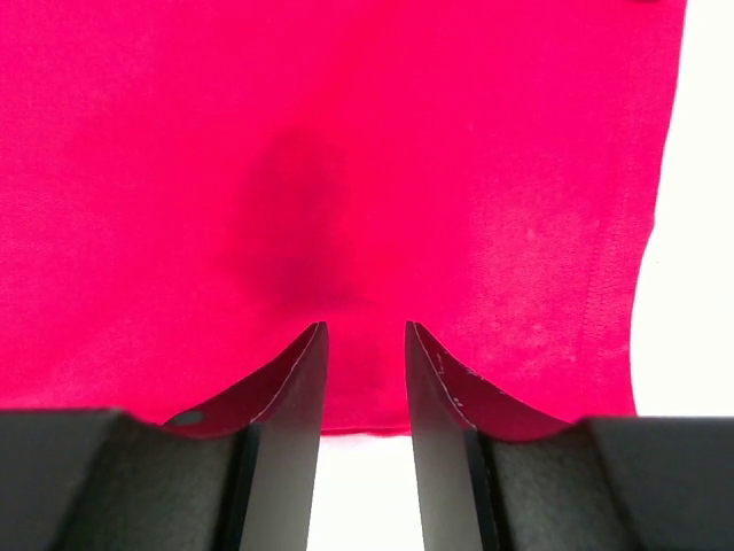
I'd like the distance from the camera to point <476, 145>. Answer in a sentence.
Relative to the camera, point <476, 145> sits at a depth of 0.173 m.
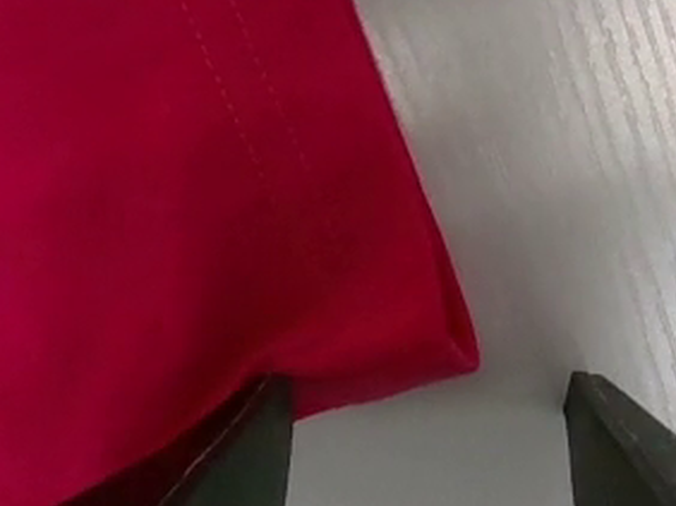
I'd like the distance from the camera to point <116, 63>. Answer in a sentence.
Relative to the camera, point <116, 63> sits at a depth of 0.144 m.
